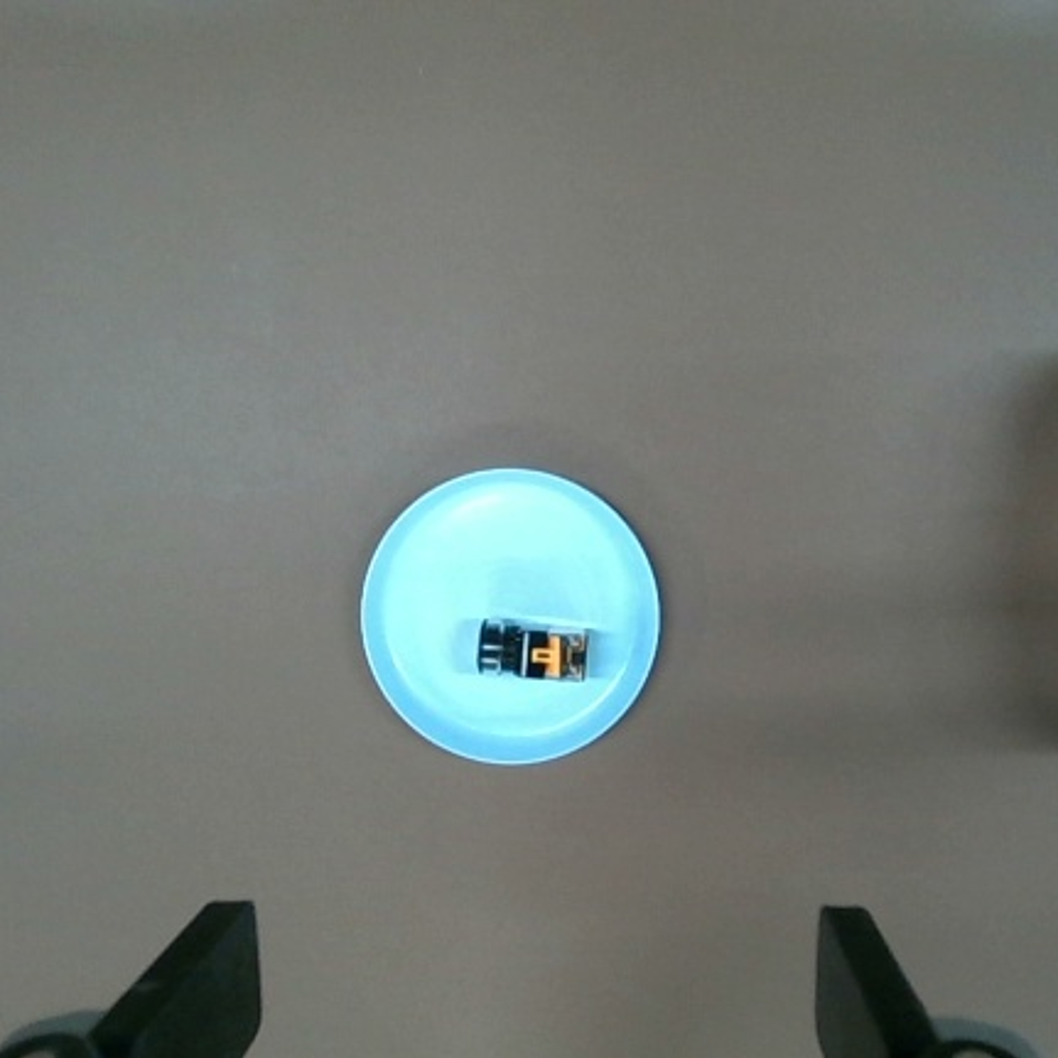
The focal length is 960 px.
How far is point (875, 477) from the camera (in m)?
0.602
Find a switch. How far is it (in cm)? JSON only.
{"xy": [531, 654], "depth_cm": 57.8}
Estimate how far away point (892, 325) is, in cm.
59.1
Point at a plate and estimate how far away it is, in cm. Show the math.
Pixel: (467, 553)
Endpoints: (362, 617), (661, 617)
Apparent size = 661 - 362 = 299 px
Physical size: about 18.8 cm
Distance from the camera = focal length * physical size / apparent size = 960 * 18.8 / 299 = 60.4 cm
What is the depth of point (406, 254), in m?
0.585
